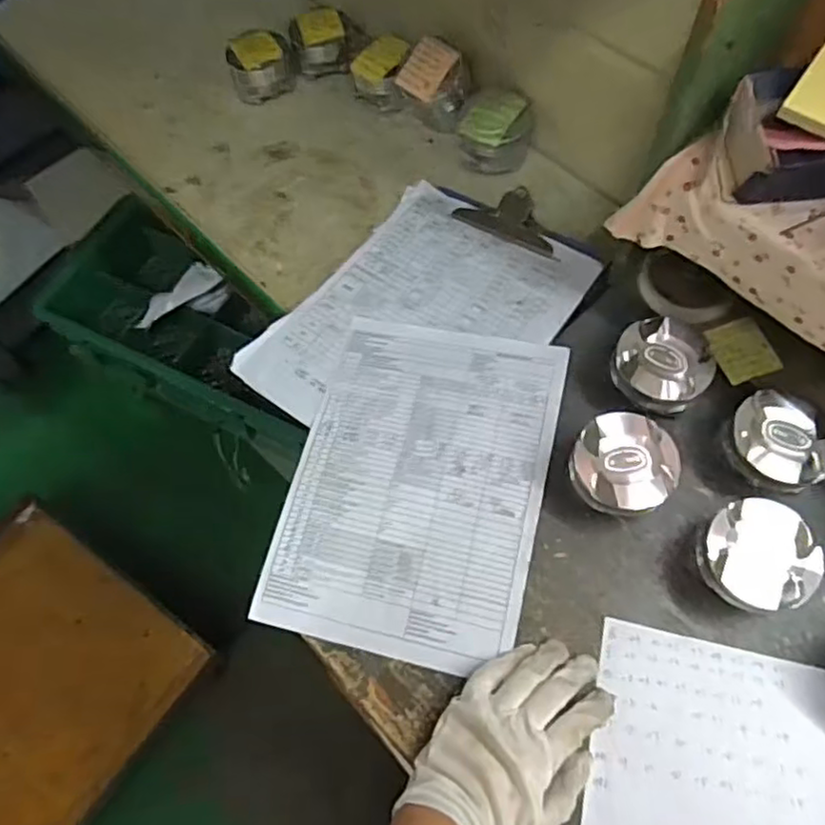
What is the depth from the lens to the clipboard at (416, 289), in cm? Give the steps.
Edge pixels: (231, 369), (602, 268)
True span parallel to the image plane ≈ 37.4 cm
Span in pixels = √((602 − 231)² + (369 − 268)²) = 385 px
Focal length ≈ 660 px
Depth = focal length × true span / span in pixels = 660 × 37.4 / 385 = 64.1 cm
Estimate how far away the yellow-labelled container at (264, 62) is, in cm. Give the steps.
Edge pixels: (250, 30), (272, 99)
True span parallel to the image plane ≈ 8.6 cm
Span in pixels = √((272 − 250)² + (99 − 30)²) = 72 px
Depth = focal length × true span / span in pixels = 660 × 8.6 / 72 = 78.8 cm
